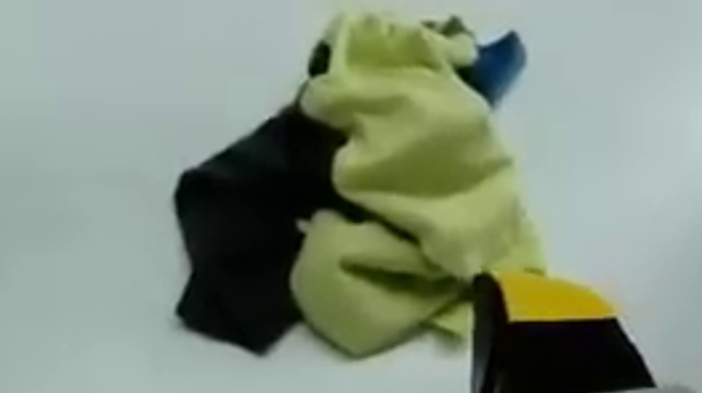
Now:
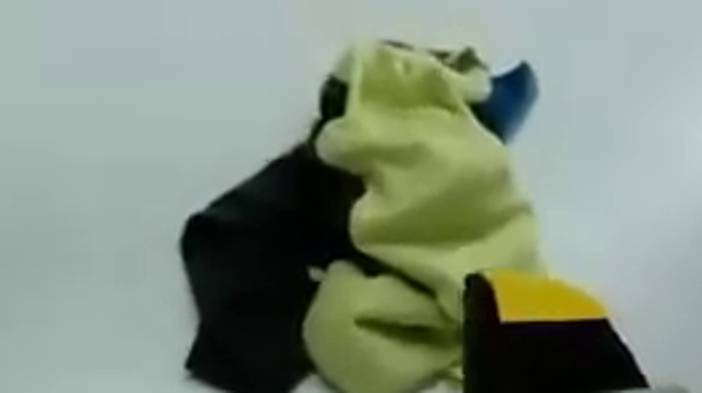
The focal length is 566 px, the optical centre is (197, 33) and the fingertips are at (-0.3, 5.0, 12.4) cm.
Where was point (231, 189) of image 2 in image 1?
[225, 148]
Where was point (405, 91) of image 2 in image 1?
[390, 52]
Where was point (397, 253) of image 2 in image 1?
[380, 200]
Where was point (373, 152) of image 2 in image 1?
[354, 104]
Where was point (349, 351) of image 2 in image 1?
[336, 299]
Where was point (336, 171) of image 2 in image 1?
[320, 125]
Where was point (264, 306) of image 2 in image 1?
[254, 260]
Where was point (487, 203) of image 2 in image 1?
[468, 155]
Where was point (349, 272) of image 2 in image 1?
[334, 219]
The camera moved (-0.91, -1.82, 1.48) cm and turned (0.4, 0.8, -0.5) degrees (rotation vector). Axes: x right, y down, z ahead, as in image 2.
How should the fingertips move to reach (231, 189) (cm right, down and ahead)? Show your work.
Match in image 1: (225, 148)
Lens distortion: small
With the camera's turn undone = (225, 148) rotated by (-0.4, -0.8, 0.5) degrees = (216, 152)
Disparity in y = 152 - 189 = -37 px
Pixels from centre = 152 - 33 = 119 px
Depth = (focal length * move down - pixels from centre * move ahead) / disparity = (566 * (-1.82) - 119 * 1.48) / (-37) = (-1030.12 - 176.12) / (-37) = -1206.24 / (-37) = 32.6 cm
Right of the camera: about 2.0 cm
Down from the camera: about 9.2 cm
From the fingertips = (right, down, depth) - fingertips = (2.0, 9.2, 32.6) - (-0.3, 5.0, 12.4) = (2.3, 4.2, 20.2) cm
Is that point where the fingertips would close? no
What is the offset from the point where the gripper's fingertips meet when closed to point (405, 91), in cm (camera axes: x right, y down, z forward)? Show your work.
Match in image 1: (390, 52)
Lens distortion: too large to triangulate
Depth: about 29.6 cm
Right of the camera: about 11.5 cm
Down from the camera: about 3.2 cm
From the fingertips = (right, down, depth) - fingertips = (11.5, 3.2, 29.6) - (-0.3, 5.0, 12.4) = (11.8, -1.8, 17.2) cm
Is that point where the fingertips would close? no
